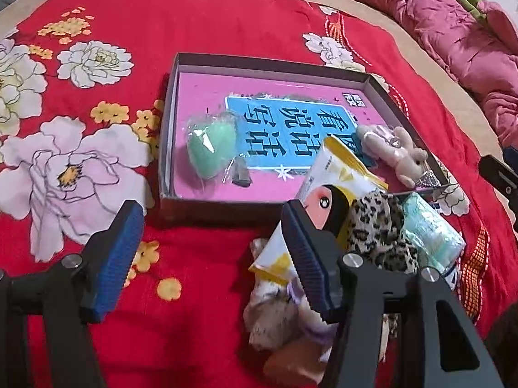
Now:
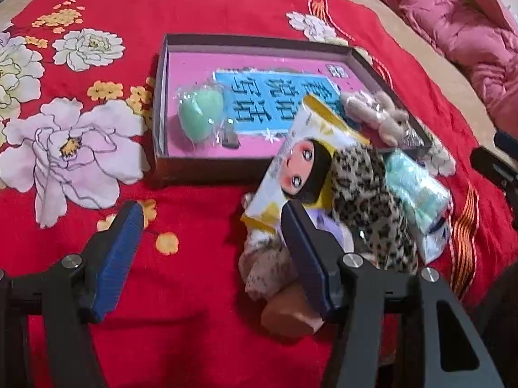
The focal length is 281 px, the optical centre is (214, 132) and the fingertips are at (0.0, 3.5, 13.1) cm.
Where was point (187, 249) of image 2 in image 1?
[190, 295]
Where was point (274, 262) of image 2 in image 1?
[281, 316]
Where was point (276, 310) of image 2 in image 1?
[279, 365]
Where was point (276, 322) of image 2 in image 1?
[278, 375]
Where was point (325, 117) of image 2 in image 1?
[346, 160]
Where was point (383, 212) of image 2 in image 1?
[398, 266]
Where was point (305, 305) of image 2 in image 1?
[309, 360]
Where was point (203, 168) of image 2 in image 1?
[212, 210]
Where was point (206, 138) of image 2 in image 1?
[216, 175]
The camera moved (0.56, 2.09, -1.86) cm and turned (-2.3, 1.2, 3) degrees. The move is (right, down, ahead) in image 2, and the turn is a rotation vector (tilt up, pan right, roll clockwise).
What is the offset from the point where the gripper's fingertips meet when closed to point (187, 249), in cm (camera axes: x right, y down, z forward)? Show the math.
In image 1: (190, 295)
Lens distortion: too large to triangulate
Estimated depth ~ 19.1 cm
Right of the camera ~ -1.9 cm
Down from the camera ~ 8.4 cm
Offset = (right, down, depth) - fingertips = (-1.9, 8.4, 19.1) - (0.0, 3.5, 13.1) = (-1.9, 4.9, 6.0) cm
Between the fingers? no
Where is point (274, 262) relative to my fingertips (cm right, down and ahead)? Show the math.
In image 1: (281, 316)
Lens distortion: too large to triangulate
Estimated depth ~ 16.8 cm
Right of the camera ~ 3.9 cm
Down from the camera ~ 8.5 cm
Offset = (right, down, depth) - fingertips = (3.9, 8.5, 16.8) - (0.0, 3.5, 13.1) = (3.9, 5.0, 3.7) cm
Between the fingers? no
